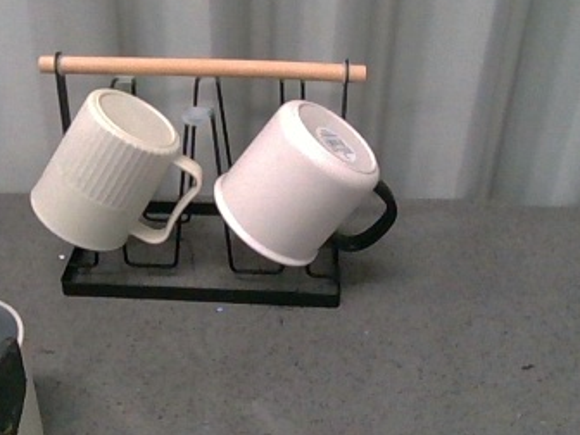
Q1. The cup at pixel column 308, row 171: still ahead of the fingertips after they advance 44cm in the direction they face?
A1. no

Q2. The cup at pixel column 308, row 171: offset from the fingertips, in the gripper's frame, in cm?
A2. It's 3.8cm right, 14.2cm down and 33.0cm forward.

